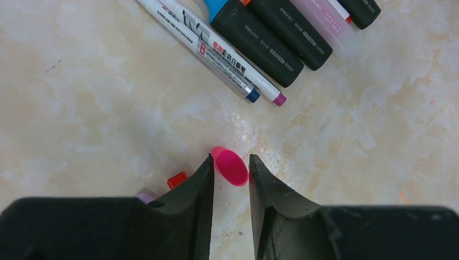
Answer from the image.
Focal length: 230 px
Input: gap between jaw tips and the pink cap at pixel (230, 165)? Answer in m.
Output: 0.005 m.
